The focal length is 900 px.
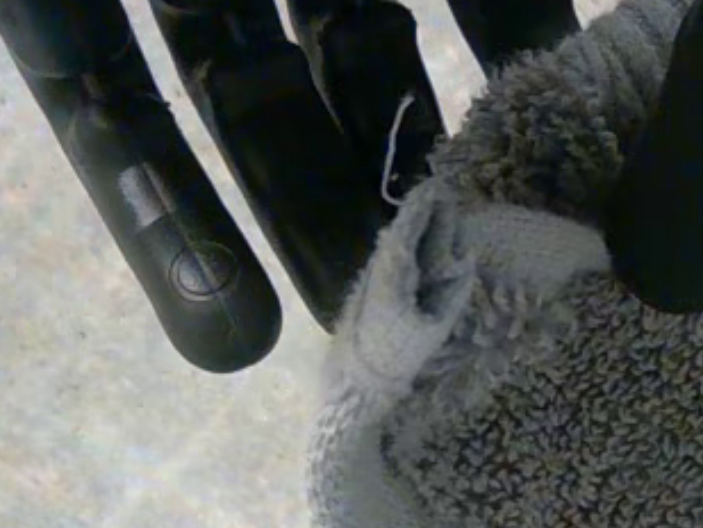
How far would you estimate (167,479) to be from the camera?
1.986ft

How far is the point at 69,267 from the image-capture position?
580 mm

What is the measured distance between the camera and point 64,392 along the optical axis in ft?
1.93

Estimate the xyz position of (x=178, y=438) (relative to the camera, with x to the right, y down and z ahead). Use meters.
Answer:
(-0.114, 0.117, 0.602)

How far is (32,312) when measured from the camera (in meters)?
0.58

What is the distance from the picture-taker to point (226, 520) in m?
0.61

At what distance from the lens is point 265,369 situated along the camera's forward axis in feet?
1.98

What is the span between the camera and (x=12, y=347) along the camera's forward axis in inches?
22.88

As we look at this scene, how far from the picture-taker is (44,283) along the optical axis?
0.58 meters

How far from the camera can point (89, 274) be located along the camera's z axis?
0.58 metres

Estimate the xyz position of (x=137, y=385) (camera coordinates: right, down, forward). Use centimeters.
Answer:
(-13.7, 8.0, 59.5)
